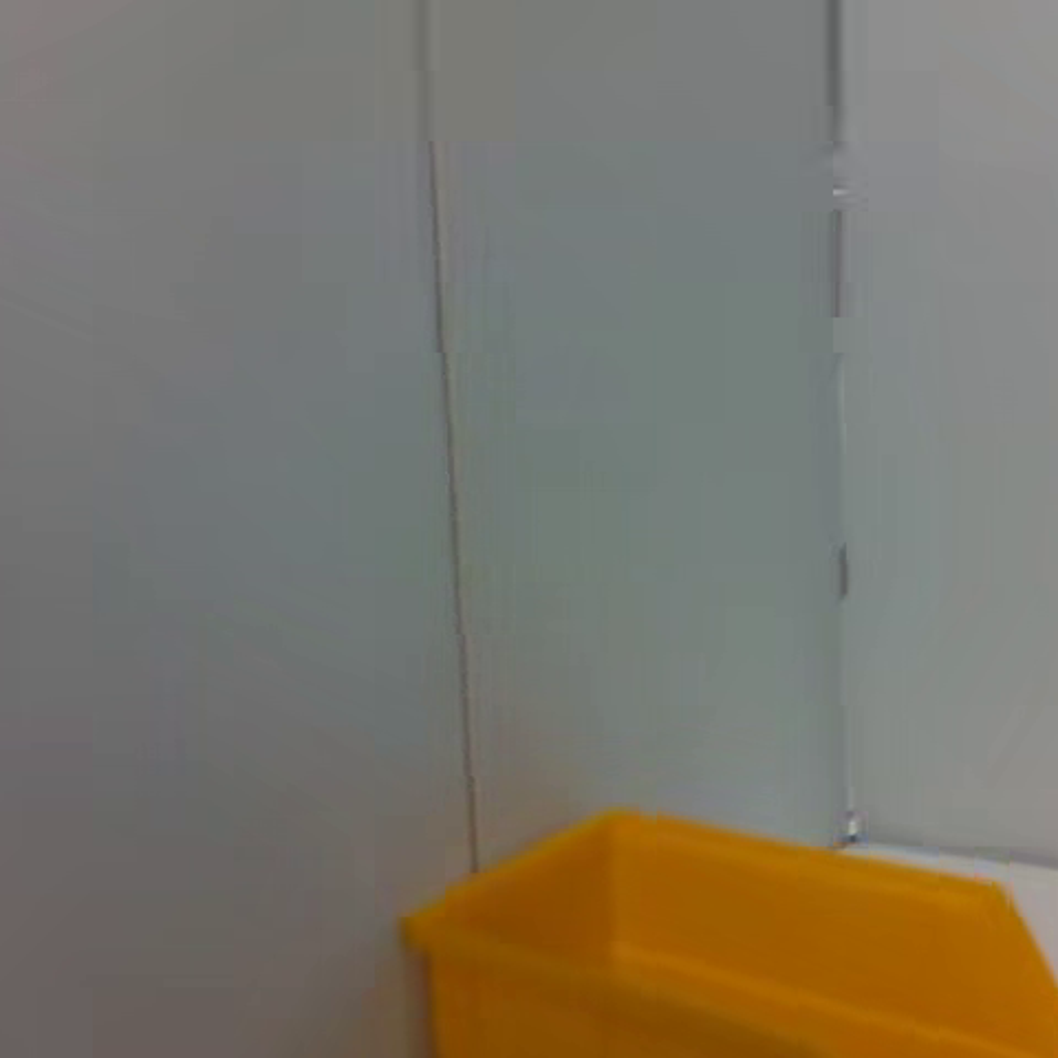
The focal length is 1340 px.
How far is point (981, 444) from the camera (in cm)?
80.8
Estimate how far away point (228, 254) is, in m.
0.441
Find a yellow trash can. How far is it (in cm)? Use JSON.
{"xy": [737, 937], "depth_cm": 57.0}
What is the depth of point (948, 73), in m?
0.785
